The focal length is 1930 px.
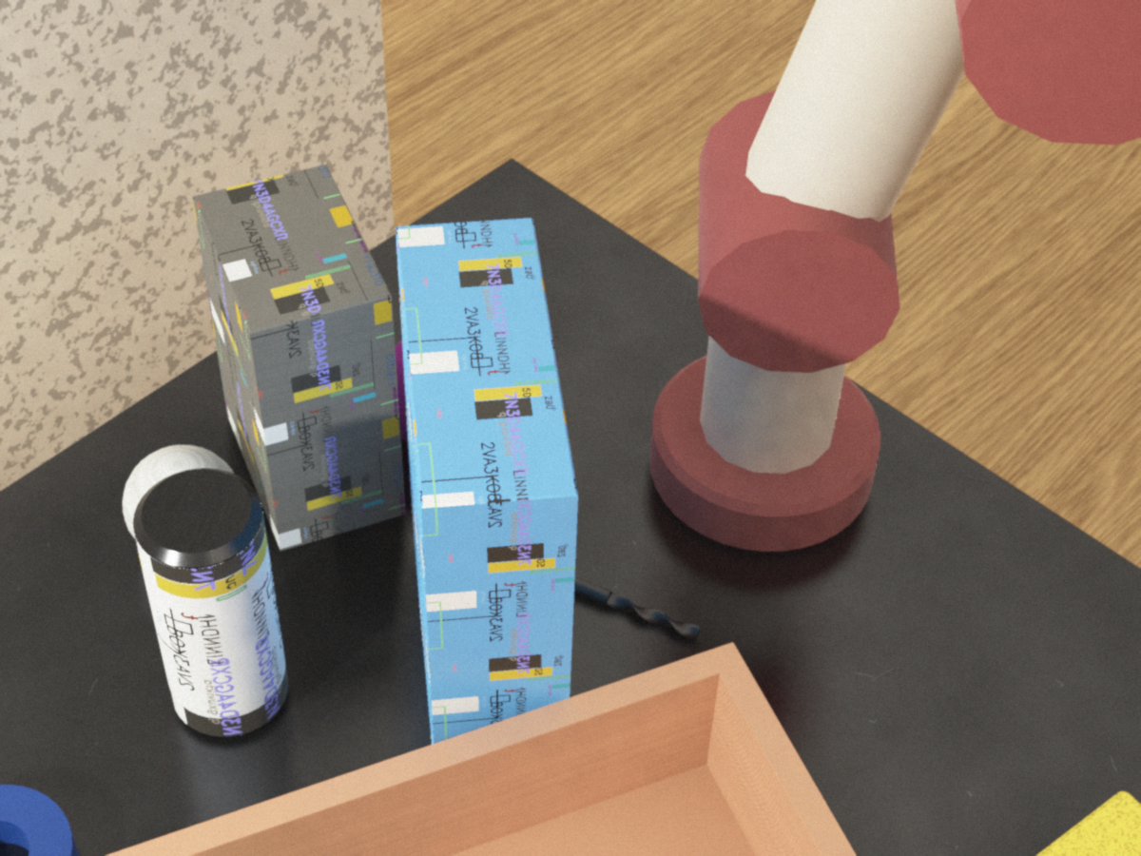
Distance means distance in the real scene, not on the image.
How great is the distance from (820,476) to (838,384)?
0.051m

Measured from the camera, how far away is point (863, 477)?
0.950 metres

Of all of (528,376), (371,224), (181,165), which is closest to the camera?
(528,376)

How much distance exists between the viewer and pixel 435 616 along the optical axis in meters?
0.755

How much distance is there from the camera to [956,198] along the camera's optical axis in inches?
86.25

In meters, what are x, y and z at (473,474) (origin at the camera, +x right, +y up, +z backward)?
(-0.036, -0.017, -0.715)

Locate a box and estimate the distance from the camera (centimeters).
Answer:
(486,473), 71.5 centimeters

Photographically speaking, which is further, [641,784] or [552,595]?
[641,784]

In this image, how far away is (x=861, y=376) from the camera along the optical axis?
2001 mm

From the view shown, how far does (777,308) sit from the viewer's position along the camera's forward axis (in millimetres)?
843

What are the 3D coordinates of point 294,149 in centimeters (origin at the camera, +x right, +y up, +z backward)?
(-17.2, 17.3, -120.0)

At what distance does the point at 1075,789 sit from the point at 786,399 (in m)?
0.220

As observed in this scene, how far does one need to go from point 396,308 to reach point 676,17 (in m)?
1.430

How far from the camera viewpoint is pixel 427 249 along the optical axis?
31.32 inches

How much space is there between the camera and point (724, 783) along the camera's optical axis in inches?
33.70

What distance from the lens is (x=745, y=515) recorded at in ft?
3.069

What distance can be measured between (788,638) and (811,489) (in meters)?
0.074

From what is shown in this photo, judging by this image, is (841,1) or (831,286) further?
(831,286)
